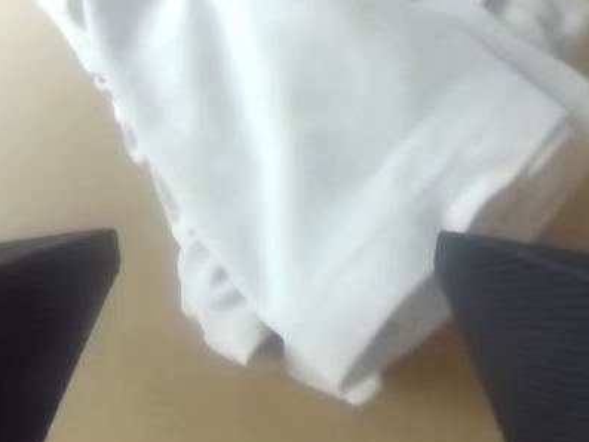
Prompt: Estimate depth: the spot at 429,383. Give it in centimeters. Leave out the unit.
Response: 24.3

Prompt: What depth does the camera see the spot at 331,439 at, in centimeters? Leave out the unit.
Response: 23.8

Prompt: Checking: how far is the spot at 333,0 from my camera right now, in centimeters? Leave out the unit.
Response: 18.4

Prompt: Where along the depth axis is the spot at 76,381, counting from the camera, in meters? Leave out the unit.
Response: 0.240

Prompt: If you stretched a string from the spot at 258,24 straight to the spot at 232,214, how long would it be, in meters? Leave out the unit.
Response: 0.078

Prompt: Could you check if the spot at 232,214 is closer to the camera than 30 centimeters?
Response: Yes

